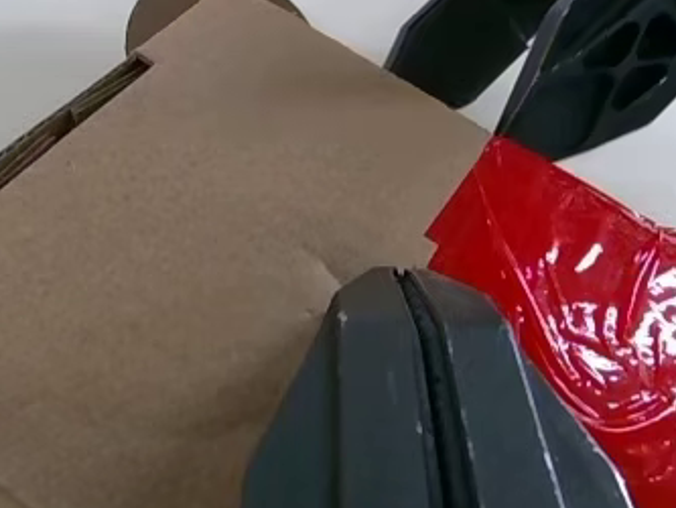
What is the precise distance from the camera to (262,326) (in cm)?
10.0

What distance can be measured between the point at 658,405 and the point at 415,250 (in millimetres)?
39

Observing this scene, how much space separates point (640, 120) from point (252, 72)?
0.079 meters

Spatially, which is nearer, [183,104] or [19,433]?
[19,433]

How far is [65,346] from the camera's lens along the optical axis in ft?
0.298

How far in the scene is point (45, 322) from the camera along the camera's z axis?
0.303ft

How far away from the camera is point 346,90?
0.428ft

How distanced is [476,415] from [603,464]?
0.036ft

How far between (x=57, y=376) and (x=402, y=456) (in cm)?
4.4

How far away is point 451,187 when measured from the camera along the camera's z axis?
4.79 inches

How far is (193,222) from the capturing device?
107 mm

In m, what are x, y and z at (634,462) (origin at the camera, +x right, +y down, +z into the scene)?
(0.038, 0.026, 0.101)

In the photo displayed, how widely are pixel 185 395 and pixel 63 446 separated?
14 mm

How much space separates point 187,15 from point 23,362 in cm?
7.1

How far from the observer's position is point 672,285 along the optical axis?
0.390 ft

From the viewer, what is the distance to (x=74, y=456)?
82 millimetres

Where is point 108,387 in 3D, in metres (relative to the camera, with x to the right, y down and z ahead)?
(-0.025, 0.015, 0.089)

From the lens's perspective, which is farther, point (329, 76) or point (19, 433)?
point (329, 76)

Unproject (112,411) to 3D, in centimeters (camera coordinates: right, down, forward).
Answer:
(-2.5, 1.7, 8.8)

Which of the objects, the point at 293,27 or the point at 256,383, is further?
the point at 293,27

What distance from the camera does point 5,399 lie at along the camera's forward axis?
84 millimetres
